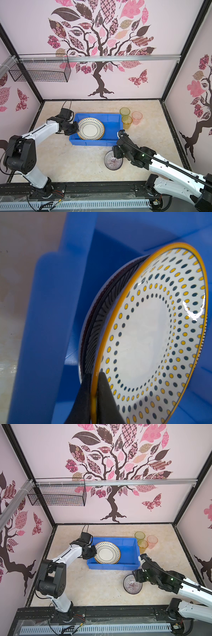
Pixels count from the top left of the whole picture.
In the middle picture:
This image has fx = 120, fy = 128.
the dotted-rim plate seen at (151, 336) depth (millimeters) = 172
the dotted-rim plate seen at (151, 336) left or right of hand = right
